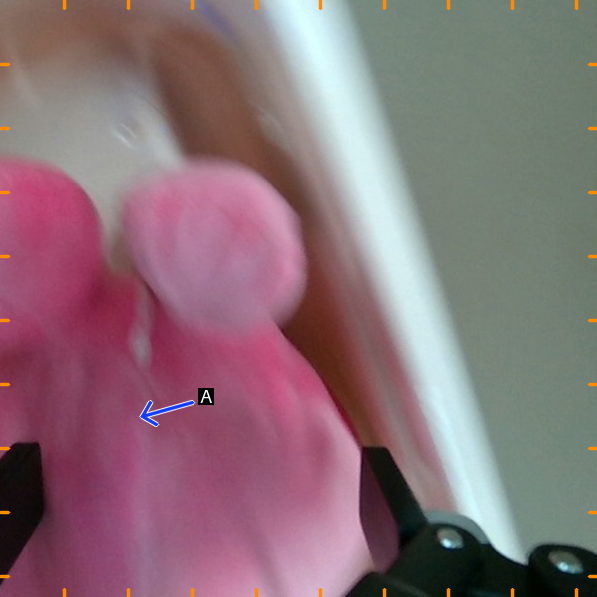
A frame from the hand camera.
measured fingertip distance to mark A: 2.4 cm.
